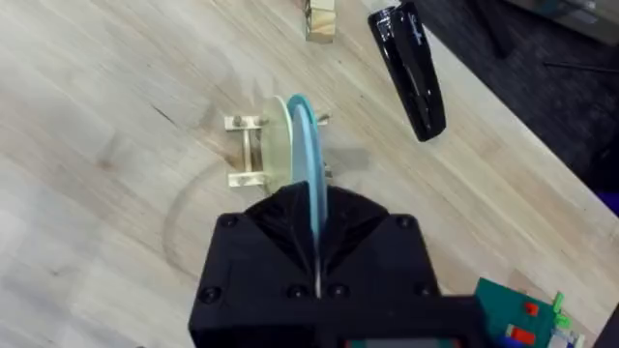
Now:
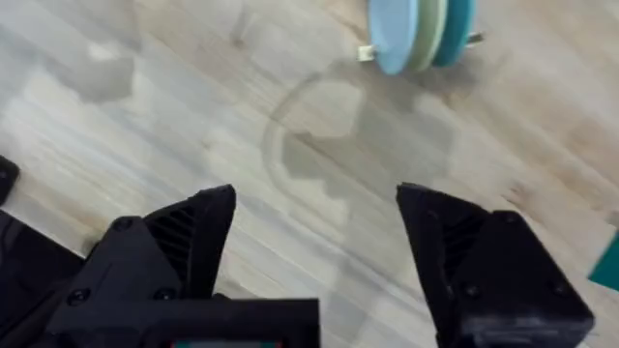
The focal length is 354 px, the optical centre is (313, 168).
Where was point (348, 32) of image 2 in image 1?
[222, 160]
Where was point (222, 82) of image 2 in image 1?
[84, 204]
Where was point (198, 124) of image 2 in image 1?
[49, 249]
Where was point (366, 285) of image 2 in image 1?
out of view
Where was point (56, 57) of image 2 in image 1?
out of view
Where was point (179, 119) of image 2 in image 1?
[24, 244]
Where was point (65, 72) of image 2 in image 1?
out of view
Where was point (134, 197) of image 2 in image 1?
out of view
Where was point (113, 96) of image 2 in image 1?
out of view
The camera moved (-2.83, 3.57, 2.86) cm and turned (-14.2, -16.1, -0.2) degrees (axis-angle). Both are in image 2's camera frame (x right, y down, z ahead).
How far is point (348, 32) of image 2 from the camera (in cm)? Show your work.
In image 1: (222, 160)
Lens distortion: small
With the camera's turn undone = (222, 160) rotated by (14.2, 16.1, 0.2) degrees = (323, 71)
Shift in y = 71 - 32 = 39 px
Pixels from centre = 71 - 168 = -97 px
Depth = (focal length × move down - pixels from centre × move ahead) / shift = (354 × 3.57 - (-97) × 2.86) / 39 = (1263.78 - (-277.42)) / 39 = 1541.2 / 39 = 39.5 cm
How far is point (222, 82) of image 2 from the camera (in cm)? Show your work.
In image 1: (84, 204)
Lens distortion: small
With the camera's turn undone = (84, 204) rotated by (14.2, 16.1, 0.2) degrees = (206, 116)
Shift in y = 116 - 82 = 34 px
Pixels from centre = 116 - 168 = -52 px
Depth = (focal length × move down - pixels from centre × move ahead) / shift = (354 × 3.57 - (-52) × 2.86) / 34 = (1263.78 - (-148.72)) / 34 = 1412.5 / 34 = 41.5 cm
